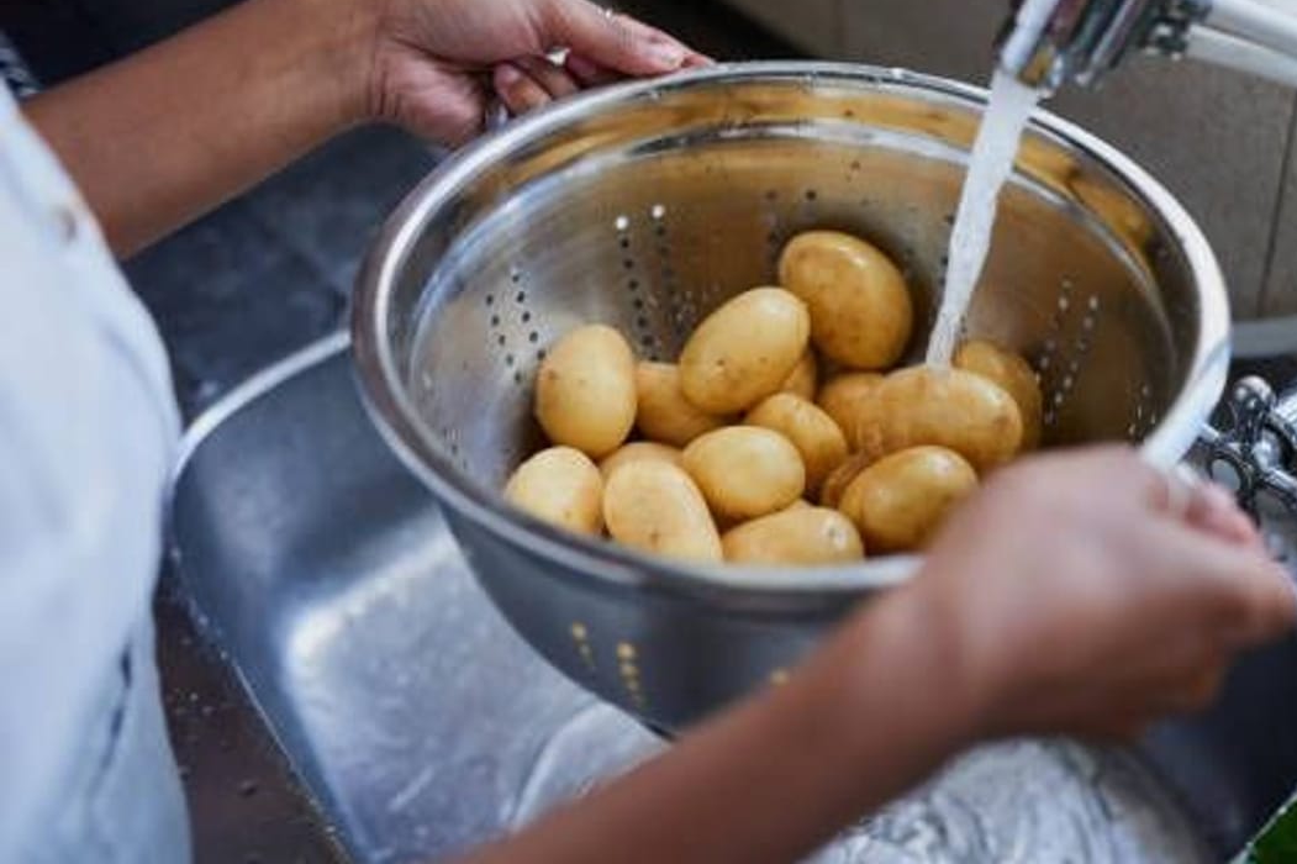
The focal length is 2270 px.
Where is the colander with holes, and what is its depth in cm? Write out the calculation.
Pixel: (717, 238)
Edge pixels: (373, 414), (1189, 219)
Span in the image = √((1189 - 373)² + (414 - 219)²) = 839 px
Real span ≈ 29.0 cm
Depth = focal length · real span / span in the image = 2270 · 29.0 / 839 = 78.5 cm
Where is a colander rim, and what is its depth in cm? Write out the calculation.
Pixel: (715, 574)
Edge pixels: (358, 379), (1221, 284)
Span in the image = √((1221 - 358)² + (379 - 284)²) = 868 px
Real span ≈ 26.3 cm
Depth = focal length · real span / span in the image = 2270 · 26.3 / 868 = 68.8 cm
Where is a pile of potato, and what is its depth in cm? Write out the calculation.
Pixel: (778, 425)
Edge pixels: (510, 480), (1035, 389)
Span in the image = √((1035 - 510)² + (480 - 389)²) = 533 px
Real span ≈ 18.8 cm
Depth = focal length · real span / span in the image = 2270 · 18.8 / 533 = 80.1 cm
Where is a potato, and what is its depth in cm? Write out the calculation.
Pixel: (943, 416)
Edge pixels: (864, 407), (1022, 425)
Span in the image = √((1022 - 864)² + (425 - 407)²) = 159 px
Real span ≈ 5.4 cm
Depth = focal length · real span / span in the image = 2270 · 5.4 / 159 = 77.1 cm
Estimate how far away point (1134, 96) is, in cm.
104.8
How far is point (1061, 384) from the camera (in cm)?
81.0
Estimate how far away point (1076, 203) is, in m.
0.773
